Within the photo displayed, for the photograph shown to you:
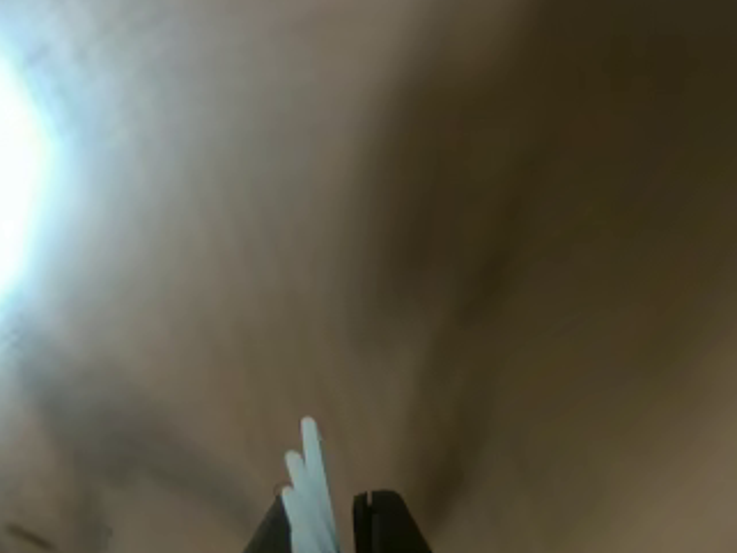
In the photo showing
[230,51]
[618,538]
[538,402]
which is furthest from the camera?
[618,538]

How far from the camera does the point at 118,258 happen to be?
177 millimetres

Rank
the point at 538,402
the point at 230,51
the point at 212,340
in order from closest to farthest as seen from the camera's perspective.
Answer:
the point at 230,51, the point at 212,340, the point at 538,402

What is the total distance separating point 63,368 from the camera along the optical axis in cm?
18.5

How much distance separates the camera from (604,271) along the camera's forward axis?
20.1 cm

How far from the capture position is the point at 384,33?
169mm

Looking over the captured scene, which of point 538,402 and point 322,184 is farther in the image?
point 538,402

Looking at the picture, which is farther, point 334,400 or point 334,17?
point 334,400

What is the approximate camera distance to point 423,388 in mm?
205

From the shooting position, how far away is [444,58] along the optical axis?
17.3cm

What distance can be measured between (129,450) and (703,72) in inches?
6.89

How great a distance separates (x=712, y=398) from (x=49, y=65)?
199 mm

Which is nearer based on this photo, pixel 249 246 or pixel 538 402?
pixel 249 246

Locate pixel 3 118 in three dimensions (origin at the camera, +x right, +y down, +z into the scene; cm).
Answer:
(-8.1, -3.5, 16.1)

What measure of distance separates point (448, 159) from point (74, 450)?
0.123 m

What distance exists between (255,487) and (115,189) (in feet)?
0.301

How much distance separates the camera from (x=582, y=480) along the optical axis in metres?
0.227

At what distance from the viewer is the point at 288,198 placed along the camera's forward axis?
0.587 ft

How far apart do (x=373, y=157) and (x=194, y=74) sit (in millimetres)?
46

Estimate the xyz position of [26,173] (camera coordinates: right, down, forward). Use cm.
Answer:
(-7.9, -2.4, 16.6)

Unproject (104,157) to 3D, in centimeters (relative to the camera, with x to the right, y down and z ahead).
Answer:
(-6.1, -2.7, 16.8)

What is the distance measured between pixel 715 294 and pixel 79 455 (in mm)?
178

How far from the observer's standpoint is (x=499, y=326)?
20.2 centimetres
